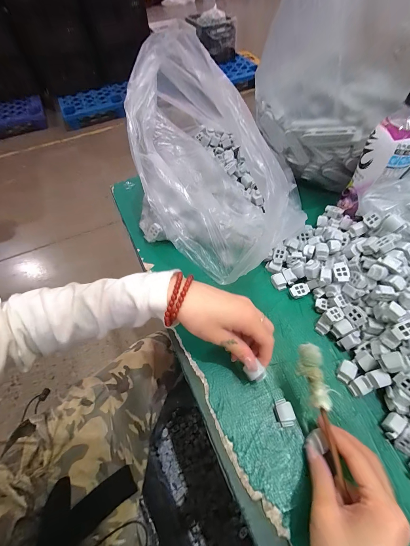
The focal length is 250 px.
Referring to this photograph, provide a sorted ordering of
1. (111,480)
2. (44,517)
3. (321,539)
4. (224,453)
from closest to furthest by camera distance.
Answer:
(321,539), (224,453), (44,517), (111,480)

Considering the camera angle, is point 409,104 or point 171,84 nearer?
point 409,104

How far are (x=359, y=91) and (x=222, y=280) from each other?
1.207ft

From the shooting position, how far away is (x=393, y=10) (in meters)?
0.302

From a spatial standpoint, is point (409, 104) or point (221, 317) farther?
point (409, 104)

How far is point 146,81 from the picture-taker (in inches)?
14.02

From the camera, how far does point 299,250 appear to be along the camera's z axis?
0.386m

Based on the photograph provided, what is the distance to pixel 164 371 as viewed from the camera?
0.583 meters

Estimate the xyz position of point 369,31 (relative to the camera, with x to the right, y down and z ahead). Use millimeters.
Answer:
(210, -308, 323)

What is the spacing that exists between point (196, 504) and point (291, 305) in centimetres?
85.0

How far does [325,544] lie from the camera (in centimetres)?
19.3

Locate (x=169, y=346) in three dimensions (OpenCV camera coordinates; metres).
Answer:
(-0.087, 0.180, 0.618)

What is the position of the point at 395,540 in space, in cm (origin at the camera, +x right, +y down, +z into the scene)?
(13.6, 19.1, 18.0)

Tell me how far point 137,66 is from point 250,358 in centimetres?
41.3

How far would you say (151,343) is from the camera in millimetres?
603

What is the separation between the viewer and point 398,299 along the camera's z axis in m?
0.303

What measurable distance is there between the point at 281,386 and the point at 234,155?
1.325 feet

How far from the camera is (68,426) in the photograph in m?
0.423

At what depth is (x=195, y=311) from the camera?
0.249 m

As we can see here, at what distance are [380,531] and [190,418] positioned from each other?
87.9 centimetres

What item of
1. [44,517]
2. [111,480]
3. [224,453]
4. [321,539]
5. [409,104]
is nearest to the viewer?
[321,539]

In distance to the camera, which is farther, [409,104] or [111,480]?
[111,480]

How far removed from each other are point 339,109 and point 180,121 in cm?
26.4
